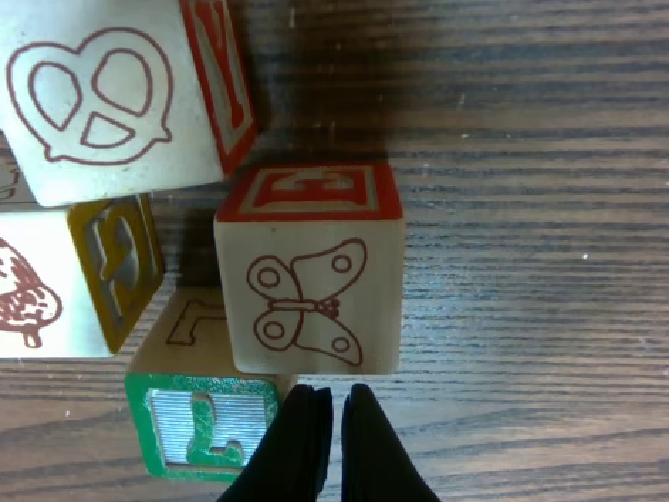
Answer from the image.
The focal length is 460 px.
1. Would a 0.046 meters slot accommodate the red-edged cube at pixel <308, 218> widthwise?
yes
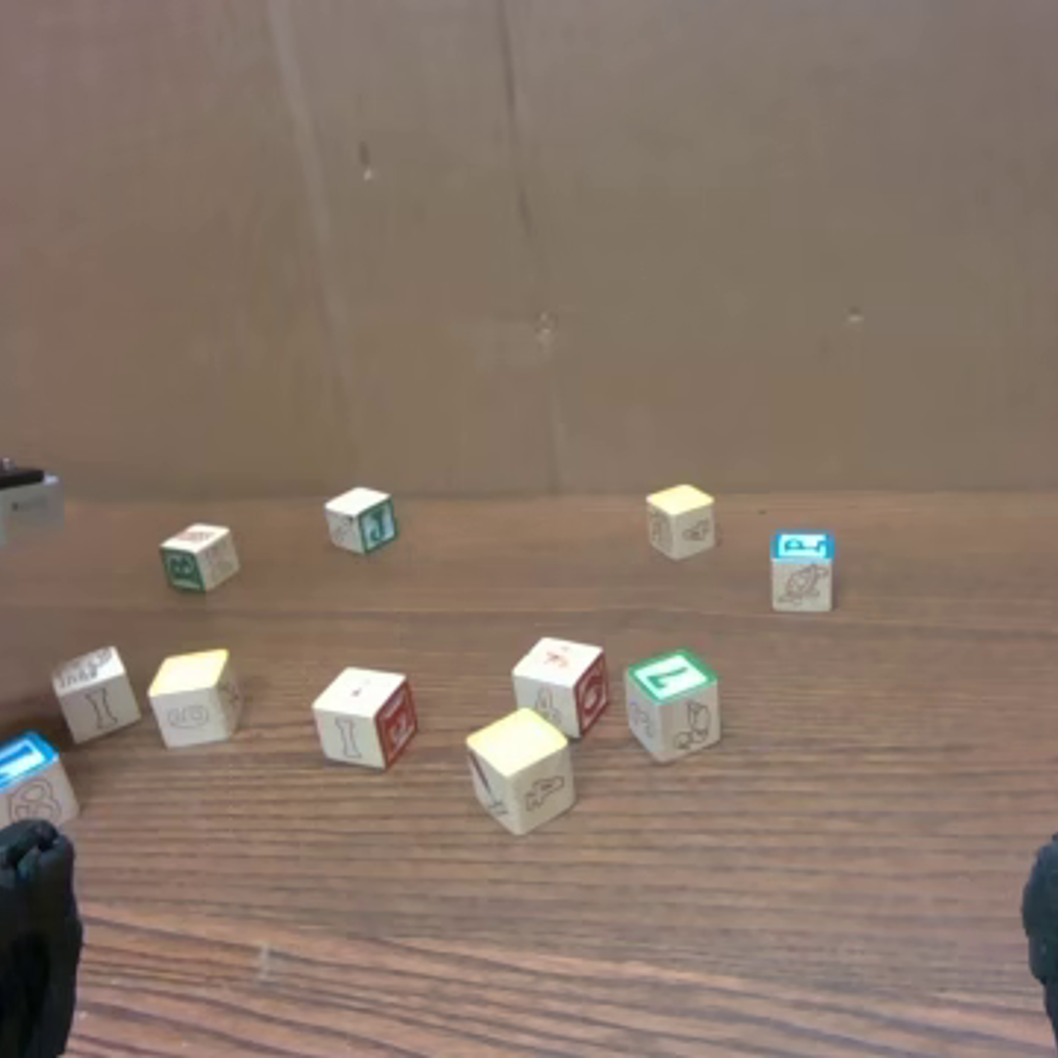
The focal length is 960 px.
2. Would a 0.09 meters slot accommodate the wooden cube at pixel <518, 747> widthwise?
yes
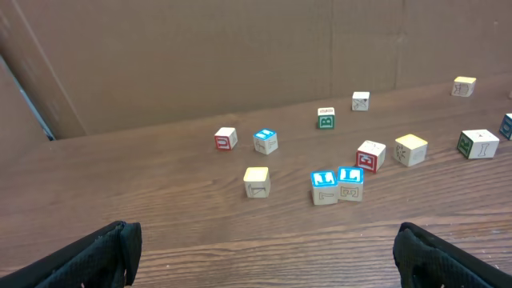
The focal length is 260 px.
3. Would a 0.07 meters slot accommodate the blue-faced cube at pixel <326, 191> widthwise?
yes
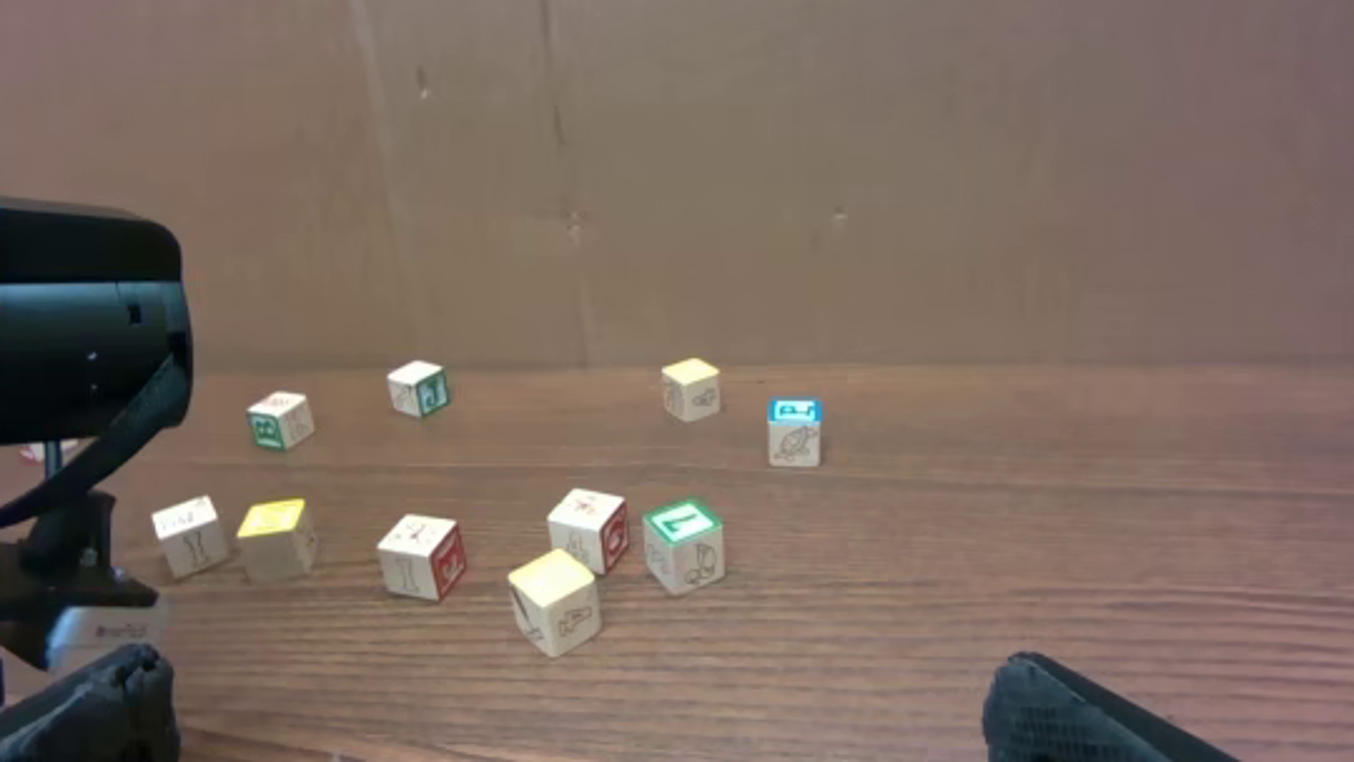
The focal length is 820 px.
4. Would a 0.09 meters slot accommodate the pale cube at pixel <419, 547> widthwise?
yes
